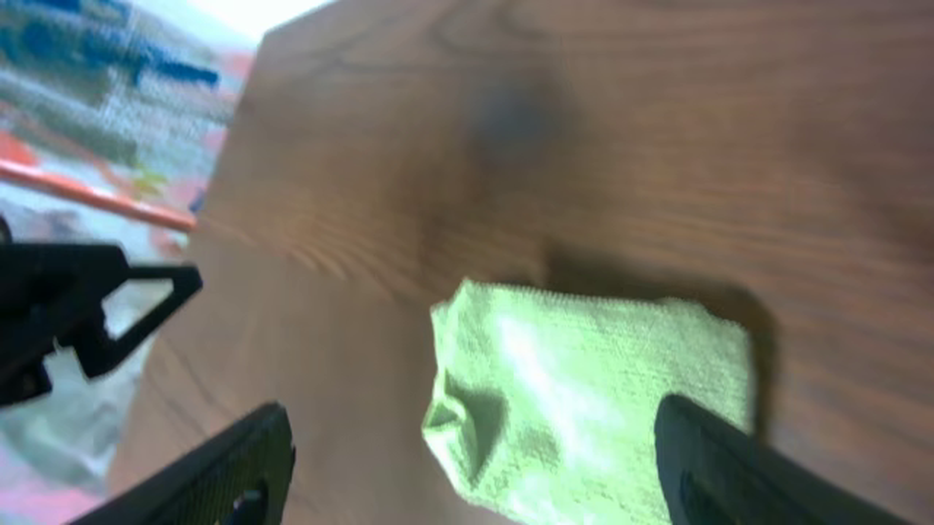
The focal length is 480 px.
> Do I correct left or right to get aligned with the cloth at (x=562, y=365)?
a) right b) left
a
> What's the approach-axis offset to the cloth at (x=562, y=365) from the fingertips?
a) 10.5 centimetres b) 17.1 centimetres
a
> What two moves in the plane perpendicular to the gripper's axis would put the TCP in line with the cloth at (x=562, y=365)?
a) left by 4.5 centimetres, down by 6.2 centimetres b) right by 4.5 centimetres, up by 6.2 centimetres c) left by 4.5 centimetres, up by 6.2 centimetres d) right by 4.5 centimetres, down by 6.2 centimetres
d
